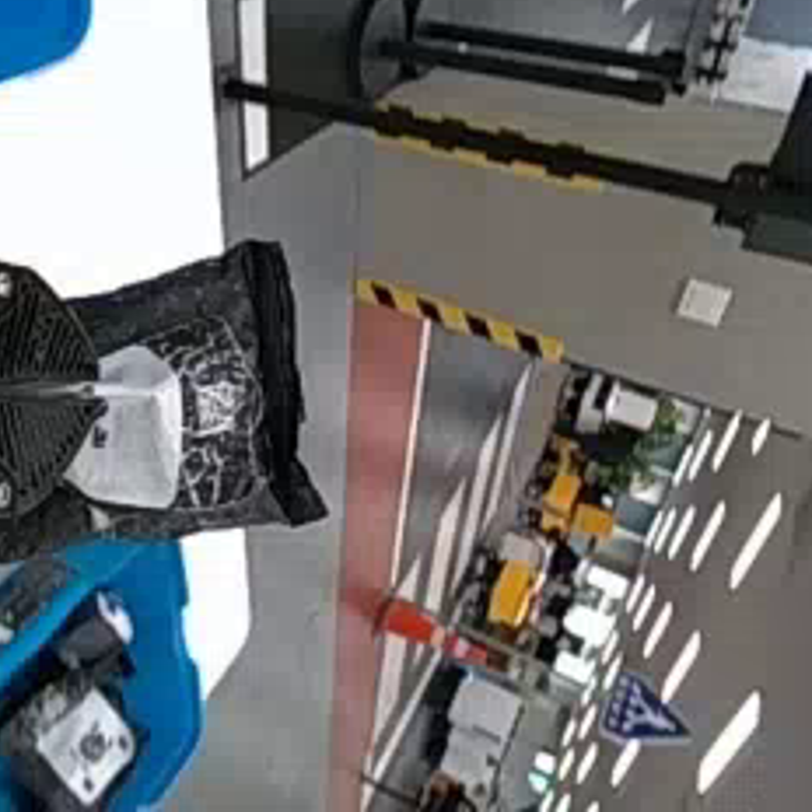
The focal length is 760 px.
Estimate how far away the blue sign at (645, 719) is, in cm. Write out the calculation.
Real size ≈ 38.4 cm
Opposite edges: (645, 680), (645, 743)
Size in the image = 743 − 680 = 63 px
Distance = focal length × real size / size in the image = 760 × 38.4 / 63 = 463.2 cm
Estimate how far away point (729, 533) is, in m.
7.053
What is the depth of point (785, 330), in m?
2.184
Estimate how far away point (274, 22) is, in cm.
188.4
